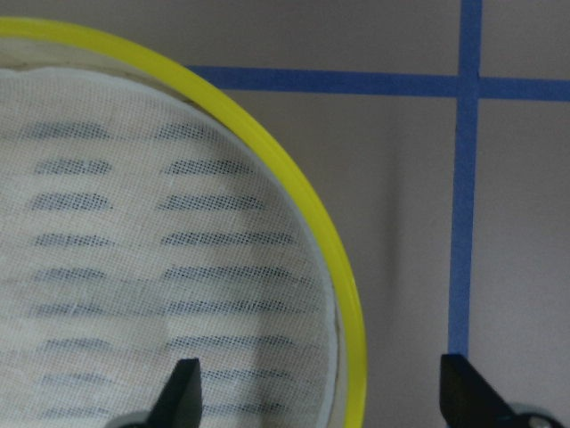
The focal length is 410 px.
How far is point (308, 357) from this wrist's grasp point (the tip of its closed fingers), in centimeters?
0.5

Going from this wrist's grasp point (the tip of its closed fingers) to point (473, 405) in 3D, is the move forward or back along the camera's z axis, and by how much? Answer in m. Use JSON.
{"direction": "back", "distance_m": 0.040}

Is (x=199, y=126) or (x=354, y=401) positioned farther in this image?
(x=199, y=126)

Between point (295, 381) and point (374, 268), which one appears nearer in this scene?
point (295, 381)

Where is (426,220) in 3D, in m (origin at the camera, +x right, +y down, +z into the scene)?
(0.062, 0.004, 0.187)

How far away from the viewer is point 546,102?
0.186 metres

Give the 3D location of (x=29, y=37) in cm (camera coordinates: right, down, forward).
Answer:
(-8.2, -5.5, 12.9)

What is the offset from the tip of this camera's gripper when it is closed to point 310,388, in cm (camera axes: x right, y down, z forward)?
(-0.3, 1.0, 0.3)

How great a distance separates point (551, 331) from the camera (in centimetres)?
19.2

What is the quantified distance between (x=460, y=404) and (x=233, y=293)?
8.8 cm

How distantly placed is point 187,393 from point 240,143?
0.287ft

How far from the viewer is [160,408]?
0.369 ft

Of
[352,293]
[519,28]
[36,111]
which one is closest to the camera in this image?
[352,293]

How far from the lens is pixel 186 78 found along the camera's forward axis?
0.132 m

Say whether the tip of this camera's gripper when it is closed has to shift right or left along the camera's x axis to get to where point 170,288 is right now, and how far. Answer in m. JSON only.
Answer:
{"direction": "left", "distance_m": 0.058}

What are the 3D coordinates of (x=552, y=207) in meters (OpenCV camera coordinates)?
(0.120, -0.002, 0.188)

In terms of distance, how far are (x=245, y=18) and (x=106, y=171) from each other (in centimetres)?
8.8

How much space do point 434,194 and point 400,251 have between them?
30 mm

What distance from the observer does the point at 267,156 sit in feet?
0.429

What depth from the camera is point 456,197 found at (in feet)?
0.612

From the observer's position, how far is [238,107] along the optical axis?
0.132m

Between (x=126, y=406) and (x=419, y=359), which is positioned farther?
(x=419, y=359)

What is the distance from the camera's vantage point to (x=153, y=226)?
16.1 centimetres

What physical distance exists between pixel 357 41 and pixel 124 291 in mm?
144

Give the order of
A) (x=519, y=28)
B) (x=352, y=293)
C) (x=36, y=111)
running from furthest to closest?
1. (x=519, y=28)
2. (x=36, y=111)
3. (x=352, y=293)

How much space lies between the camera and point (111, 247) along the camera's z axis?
0.160m

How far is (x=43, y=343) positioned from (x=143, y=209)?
0.217ft
